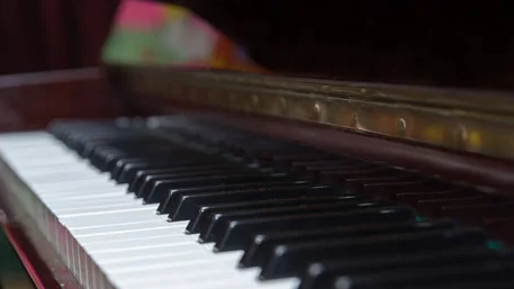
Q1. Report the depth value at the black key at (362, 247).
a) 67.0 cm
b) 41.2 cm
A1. b

